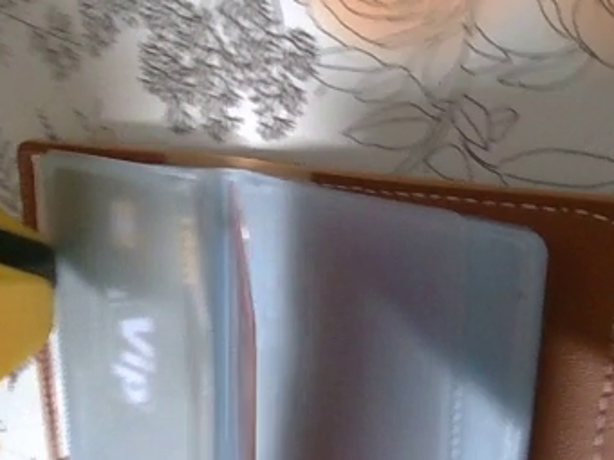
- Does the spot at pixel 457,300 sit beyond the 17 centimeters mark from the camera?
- No
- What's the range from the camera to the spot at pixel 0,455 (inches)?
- It's roughly 9.8 inches from the lens.
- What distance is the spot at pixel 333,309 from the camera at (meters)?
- 0.138 meters from the camera.
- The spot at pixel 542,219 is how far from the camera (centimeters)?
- 11.5 centimeters, roughly.
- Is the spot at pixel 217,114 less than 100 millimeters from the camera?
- No
